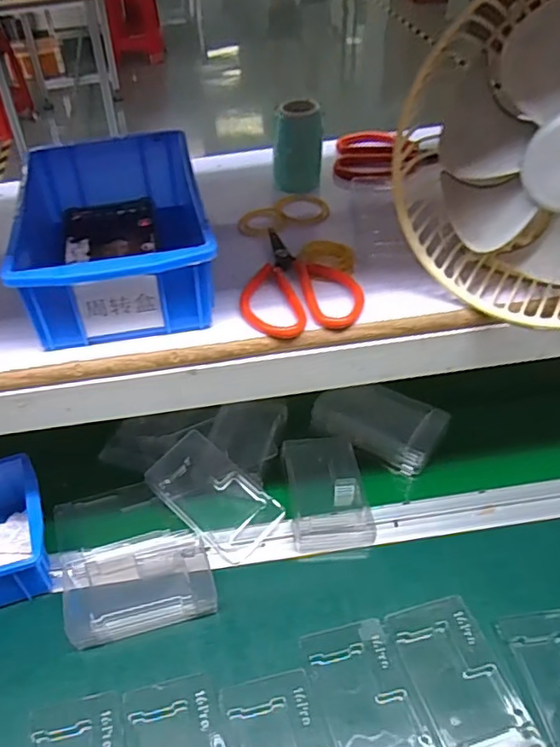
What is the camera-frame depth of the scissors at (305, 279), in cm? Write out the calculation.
Edge pixels: (255, 272), (351, 327)
Actual span parallel to the image plane ≈ 8.3 cm
Span in pixels = √((351 − 255)² + (327 − 272)²) = 111 px
Focal length ≈ 560 px
Depth = focal length × actual span ÷ span in pixels = 560 × 8.3 ÷ 111 = 41.9 cm
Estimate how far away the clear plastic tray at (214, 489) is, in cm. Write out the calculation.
Edge pixels: (168, 449), (262, 544)
Actual span parallel to the image plane ≈ 13.4 cm
Span in pixels = √((262 − 168)² + (544 − 449)²) = 134 px
Depth = focal length × actual span ÷ span in pixels = 560 × 13.4 ÷ 134 = 56.0 cm
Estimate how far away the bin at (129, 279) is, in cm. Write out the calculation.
Edge pixels: (112, 137), (110, 342)
Actual span parallel to the image plane ≈ 15.6 cm
Span in pixels = √((112 − 110)² + (342 − 137)²) = 205 px
Depth = focal length × actual span ÷ span in pixels = 560 × 15.6 ÷ 205 = 42.6 cm
